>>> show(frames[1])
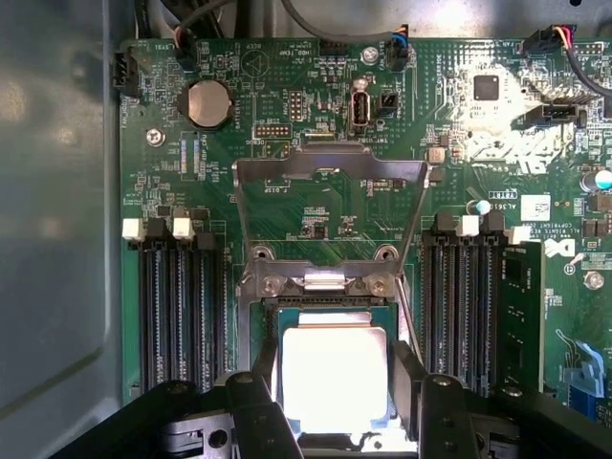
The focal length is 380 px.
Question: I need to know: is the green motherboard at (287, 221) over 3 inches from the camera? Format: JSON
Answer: {"result": true}

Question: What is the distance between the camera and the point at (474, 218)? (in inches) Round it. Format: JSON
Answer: {"result_in": 6}

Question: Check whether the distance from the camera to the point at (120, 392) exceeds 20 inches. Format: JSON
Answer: {"result": false}

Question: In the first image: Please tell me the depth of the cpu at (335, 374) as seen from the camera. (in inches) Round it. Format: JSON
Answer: {"result_in": 5}

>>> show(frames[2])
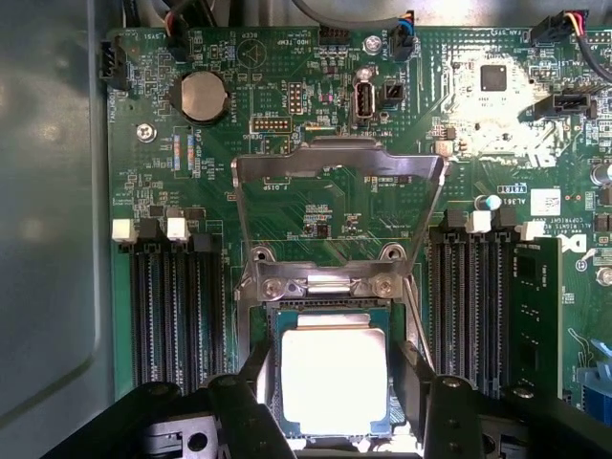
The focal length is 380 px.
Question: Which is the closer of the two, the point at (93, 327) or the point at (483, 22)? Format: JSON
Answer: {"result": "point at (93, 327)"}

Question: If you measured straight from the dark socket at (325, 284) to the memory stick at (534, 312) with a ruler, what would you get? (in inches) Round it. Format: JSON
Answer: {"result_in": 3}

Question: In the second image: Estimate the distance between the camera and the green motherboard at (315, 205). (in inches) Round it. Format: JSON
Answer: {"result_in": 6}

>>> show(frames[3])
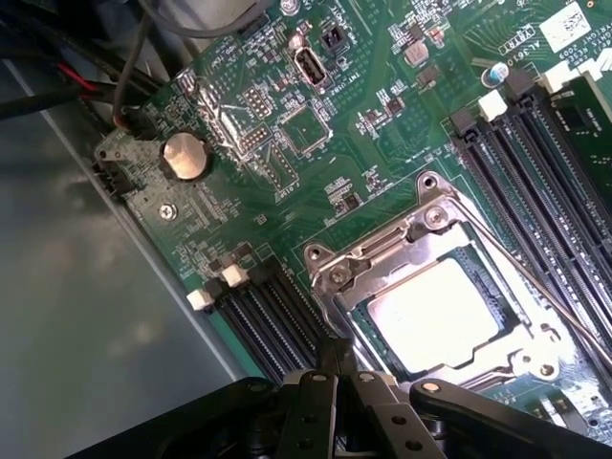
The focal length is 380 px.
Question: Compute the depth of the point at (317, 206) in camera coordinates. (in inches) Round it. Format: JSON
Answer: {"result_in": 6}

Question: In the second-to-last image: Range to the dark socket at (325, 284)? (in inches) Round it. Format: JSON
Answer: {"result_in": 6}

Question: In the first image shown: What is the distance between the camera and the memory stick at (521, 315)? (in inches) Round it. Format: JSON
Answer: {"result_in": 6}

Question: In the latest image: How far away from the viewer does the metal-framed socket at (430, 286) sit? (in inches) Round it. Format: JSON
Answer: {"result_in": 6}

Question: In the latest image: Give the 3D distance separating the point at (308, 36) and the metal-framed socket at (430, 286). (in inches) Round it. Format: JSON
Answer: {"result_in": 4}

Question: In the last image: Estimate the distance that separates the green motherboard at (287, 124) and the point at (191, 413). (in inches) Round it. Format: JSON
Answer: {"result_in": 4}

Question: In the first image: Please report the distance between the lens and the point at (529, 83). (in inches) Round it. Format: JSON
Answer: {"result_in": 7}

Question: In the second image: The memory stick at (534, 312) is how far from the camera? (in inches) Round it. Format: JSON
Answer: {"result_in": 6}

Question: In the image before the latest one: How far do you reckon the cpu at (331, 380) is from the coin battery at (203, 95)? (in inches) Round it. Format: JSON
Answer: {"result_in": 5}

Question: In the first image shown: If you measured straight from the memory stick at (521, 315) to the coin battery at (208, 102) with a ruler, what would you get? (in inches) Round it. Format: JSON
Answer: {"result_in": 6}

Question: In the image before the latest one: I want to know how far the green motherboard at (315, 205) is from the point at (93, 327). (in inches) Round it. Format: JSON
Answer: {"result_in": 4}

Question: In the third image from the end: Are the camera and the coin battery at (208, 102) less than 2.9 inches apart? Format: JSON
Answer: {"result": false}

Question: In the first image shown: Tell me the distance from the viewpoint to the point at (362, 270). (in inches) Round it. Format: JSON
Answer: {"result_in": 6}

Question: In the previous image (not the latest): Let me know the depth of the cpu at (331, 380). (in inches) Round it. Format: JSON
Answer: {"result_in": 6}

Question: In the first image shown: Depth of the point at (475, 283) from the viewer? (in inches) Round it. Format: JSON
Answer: {"result_in": 6}

